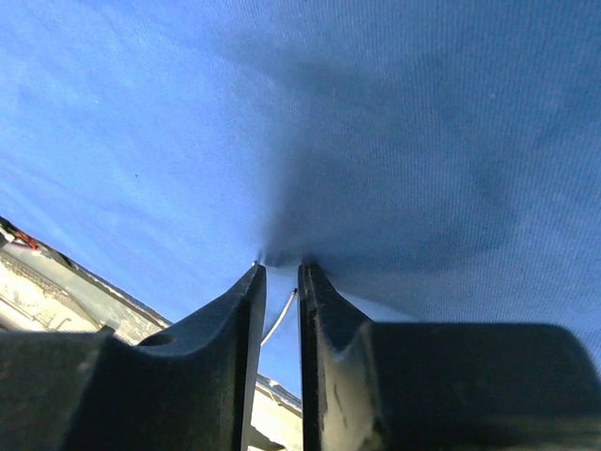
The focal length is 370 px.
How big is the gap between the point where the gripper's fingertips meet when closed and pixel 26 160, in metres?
0.170

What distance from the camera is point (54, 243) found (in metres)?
0.338

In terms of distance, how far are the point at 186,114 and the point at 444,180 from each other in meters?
0.076

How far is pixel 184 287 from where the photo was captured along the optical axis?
9.25 inches

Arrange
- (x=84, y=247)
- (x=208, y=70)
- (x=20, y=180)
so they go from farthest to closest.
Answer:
(x=84, y=247) → (x=20, y=180) → (x=208, y=70)

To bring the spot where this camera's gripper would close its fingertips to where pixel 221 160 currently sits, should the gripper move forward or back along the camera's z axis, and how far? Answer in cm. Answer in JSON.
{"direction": "back", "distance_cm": 3.1}

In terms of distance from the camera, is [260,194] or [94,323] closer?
[260,194]

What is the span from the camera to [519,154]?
0.069 m

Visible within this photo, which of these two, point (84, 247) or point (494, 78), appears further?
point (84, 247)

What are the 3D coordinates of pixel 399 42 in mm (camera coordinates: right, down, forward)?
(18, -33, 66)

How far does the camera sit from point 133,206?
0.589ft

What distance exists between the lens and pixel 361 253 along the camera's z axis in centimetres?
11.5

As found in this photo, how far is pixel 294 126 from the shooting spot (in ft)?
0.303

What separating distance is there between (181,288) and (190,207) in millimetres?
108

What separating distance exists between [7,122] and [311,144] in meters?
0.177

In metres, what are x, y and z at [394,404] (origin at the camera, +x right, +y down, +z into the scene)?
(0.009, 0.016, 0.034)

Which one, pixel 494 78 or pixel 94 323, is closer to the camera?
pixel 494 78

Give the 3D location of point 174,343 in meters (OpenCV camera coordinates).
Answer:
(-0.024, 0.021, 0.069)

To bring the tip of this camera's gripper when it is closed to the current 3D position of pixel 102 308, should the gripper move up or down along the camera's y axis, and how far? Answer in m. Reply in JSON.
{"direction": "down", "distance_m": 0.116}

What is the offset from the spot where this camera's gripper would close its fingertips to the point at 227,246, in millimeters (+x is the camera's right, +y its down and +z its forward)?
(-24, -9, 11)

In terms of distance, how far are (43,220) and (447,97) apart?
32.7 centimetres

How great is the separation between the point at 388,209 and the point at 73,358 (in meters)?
0.078

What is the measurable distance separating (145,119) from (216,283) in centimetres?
10.2

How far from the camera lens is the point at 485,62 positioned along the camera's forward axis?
0.200 ft

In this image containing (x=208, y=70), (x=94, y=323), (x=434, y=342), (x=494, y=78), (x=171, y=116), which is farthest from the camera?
(x=94, y=323)

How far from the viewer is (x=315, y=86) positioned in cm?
8.1

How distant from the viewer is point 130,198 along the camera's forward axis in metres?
0.176
